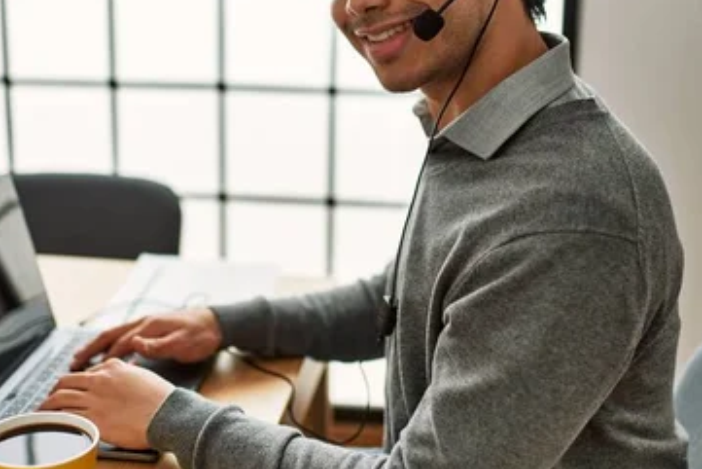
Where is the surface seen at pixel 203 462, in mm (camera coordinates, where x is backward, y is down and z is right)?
(-1087, 242, -158)

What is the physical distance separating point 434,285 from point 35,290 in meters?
0.68

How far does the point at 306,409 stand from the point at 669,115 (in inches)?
55.8

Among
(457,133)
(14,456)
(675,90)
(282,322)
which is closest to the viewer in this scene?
(14,456)

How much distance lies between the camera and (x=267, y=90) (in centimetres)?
274

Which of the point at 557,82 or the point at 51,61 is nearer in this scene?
the point at 557,82

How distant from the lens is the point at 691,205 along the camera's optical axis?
253 centimetres

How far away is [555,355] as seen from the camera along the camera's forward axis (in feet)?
3.08

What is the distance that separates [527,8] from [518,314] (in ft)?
1.50

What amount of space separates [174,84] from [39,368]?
5.01 ft

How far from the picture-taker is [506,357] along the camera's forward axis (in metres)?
0.94

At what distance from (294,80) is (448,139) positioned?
5.33 ft

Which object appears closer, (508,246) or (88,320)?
(508,246)

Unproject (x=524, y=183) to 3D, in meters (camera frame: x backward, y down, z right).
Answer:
(-1.02, -0.05, 0.18)

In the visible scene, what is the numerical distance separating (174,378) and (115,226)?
2.48ft

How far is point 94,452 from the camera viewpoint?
94cm

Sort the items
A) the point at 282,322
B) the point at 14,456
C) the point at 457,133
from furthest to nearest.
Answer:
1. the point at 282,322
2. the point at 457,133
3. the point at 14,456

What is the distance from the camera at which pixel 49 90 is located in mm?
2812

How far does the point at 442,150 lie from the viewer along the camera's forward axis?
1.20 m

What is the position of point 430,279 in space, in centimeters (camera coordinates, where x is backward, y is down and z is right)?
(-111, 5, 9)

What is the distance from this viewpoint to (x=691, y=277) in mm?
2596

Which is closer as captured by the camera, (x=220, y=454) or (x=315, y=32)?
(x=220, y=454)

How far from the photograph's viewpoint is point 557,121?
1076 mm
